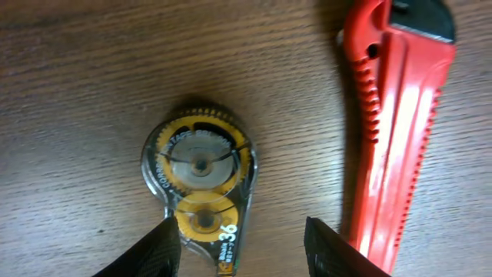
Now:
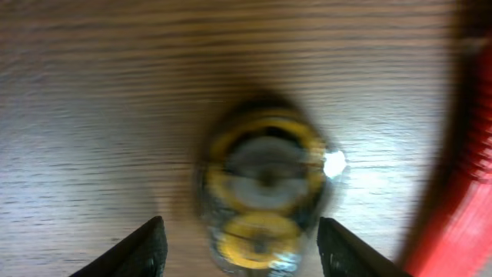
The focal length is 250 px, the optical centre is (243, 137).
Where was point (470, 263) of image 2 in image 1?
[394, 215]
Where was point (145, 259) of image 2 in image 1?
on the gripper
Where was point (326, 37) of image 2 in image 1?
[223, 47]
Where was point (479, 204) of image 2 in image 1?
[380, 161]
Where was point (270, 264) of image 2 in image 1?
[219, 237]
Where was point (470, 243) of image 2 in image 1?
[387, 197]
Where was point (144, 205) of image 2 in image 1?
[117, 198]
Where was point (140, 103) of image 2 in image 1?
[97, 118]
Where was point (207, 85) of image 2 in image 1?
[143, 97]
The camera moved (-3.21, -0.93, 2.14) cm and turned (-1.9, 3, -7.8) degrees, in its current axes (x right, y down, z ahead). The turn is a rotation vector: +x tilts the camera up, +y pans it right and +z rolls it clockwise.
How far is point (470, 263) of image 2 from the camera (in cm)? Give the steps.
Match in image 1: (394, 215)
Lens distortion: small
Without the rotation = (394, 215) rotated by (1.9, -3, 7.8) degrees = (364, 222)
Disparity in x = 364 - 470 = -106 px
Pixels from centre = 364 - 243 = 121 px
Depth = (focal length · move right - pixels from centre · move ahead) / disparity = (250 · (-3.21) - 121 · 2.14) / (-106) = (-802.5 - 258.94) / (-106) = -1061.44 / (-106) = 10.0 cm
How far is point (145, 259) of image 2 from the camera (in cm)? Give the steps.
Match in image 1: it moves with the camera, so can't triangulate
Depth ≈ 7.6 cm
